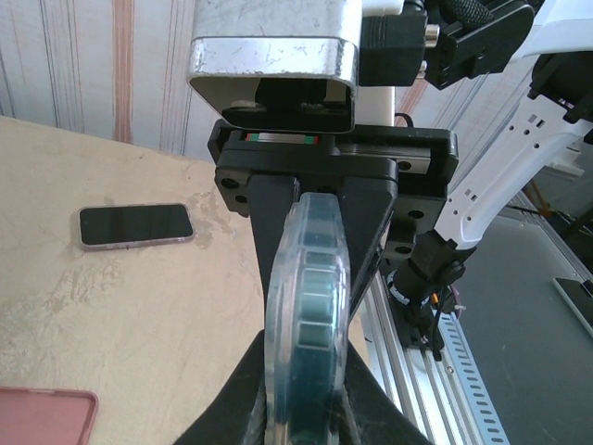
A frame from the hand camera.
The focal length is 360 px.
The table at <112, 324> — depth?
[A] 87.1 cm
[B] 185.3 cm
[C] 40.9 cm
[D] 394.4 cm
[C]
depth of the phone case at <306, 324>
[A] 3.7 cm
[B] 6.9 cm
[B]
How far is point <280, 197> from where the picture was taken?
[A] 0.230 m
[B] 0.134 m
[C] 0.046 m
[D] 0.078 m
[B]
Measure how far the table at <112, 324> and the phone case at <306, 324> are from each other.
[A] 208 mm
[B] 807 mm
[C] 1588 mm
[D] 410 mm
[D]
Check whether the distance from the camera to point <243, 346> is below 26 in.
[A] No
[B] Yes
[B]
